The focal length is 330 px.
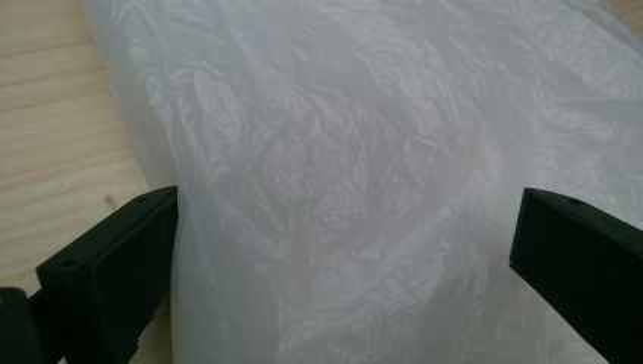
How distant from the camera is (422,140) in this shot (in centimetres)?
11.3

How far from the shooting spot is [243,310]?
78 millimetres

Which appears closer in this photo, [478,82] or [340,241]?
[340,241]

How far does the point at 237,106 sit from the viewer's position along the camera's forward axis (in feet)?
0.310

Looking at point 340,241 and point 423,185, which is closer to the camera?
point 340,241

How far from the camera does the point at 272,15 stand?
0.124 meters

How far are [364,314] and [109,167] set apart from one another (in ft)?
0.293

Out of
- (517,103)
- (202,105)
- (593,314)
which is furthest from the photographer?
(517,103)

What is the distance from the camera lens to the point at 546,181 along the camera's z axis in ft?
0.328

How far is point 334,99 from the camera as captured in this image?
0.377 feet

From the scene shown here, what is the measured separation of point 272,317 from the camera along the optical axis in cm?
7.8

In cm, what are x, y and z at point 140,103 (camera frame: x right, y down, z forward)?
(-5.1, -2.2, 9.2)

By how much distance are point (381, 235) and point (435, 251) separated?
0.59 inches

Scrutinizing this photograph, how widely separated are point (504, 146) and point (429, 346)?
7.5cm

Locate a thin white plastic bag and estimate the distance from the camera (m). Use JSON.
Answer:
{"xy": [364, 173], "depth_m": 0.105}

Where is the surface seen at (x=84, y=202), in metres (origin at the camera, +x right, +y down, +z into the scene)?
(-0.071, 0.006, 0.099)

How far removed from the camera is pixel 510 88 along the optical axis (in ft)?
0.416
